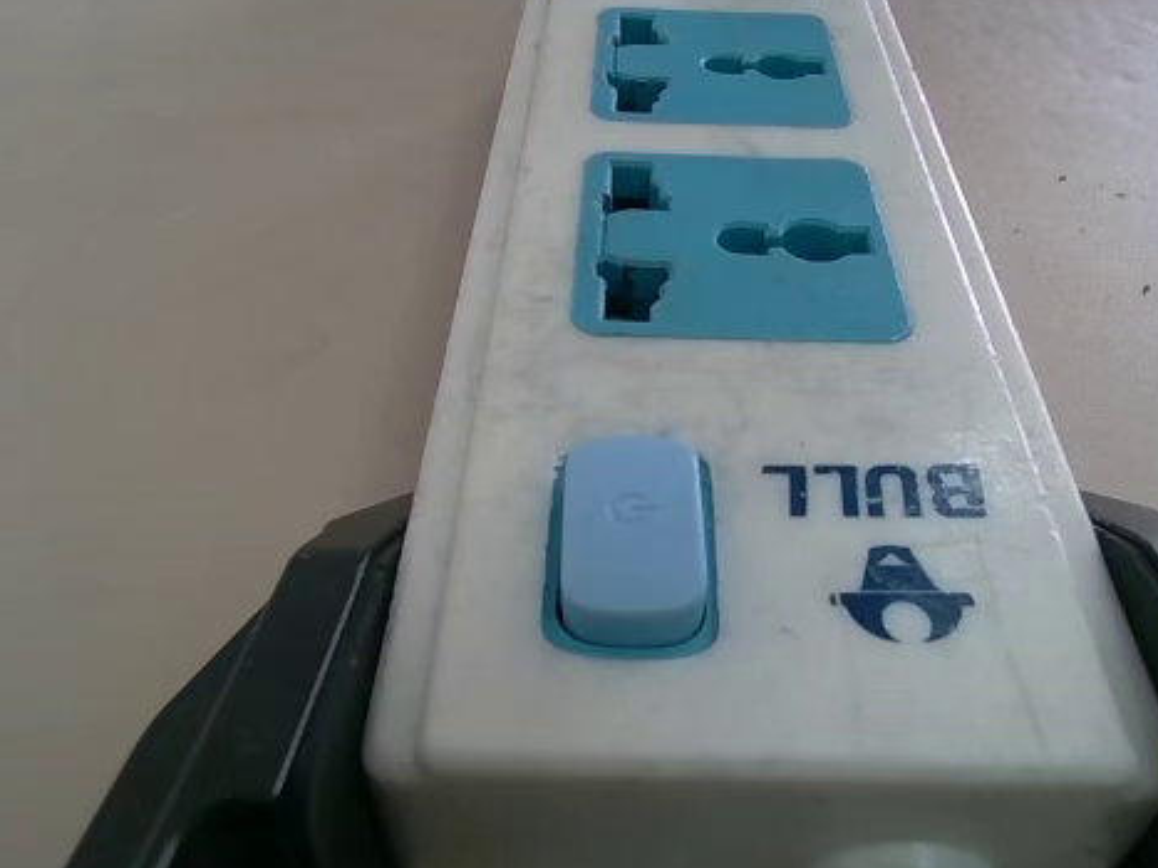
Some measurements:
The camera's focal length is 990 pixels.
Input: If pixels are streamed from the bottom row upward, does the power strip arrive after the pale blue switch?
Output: No.
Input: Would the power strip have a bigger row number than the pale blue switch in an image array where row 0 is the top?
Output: Yes.
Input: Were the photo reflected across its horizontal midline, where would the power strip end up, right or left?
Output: Right.
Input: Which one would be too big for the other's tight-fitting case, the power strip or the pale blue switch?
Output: The power strip.
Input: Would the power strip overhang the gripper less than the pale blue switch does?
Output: No.
